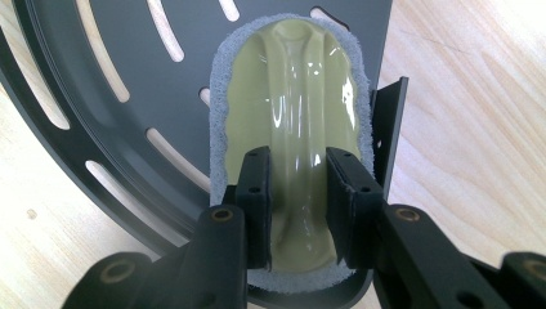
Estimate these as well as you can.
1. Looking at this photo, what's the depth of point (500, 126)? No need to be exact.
roughly 17 cm
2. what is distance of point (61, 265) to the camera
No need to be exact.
roughly 17 cm
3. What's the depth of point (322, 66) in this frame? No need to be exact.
roughly 10 cm
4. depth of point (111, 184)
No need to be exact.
roughly 17 cm
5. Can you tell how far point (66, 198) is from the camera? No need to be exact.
roughly 17 cm
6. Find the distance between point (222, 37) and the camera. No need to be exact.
roughly 17 cm
